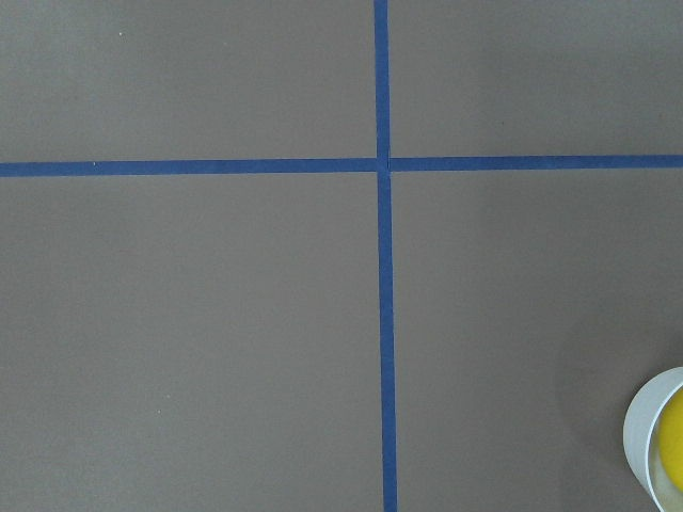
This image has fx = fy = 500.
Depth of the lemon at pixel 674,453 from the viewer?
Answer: Approximately 32.4 centimetres.
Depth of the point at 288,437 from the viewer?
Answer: Approximately 35.7 centimetres.
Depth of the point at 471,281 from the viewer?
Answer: Approximately 36.0 centimetres.
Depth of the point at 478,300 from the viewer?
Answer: Approximately 36.1 centimetres.
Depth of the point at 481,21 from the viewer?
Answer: Approximately 35.9 centimetres.
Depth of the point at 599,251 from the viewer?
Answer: Approximately 36.2 centimetres.
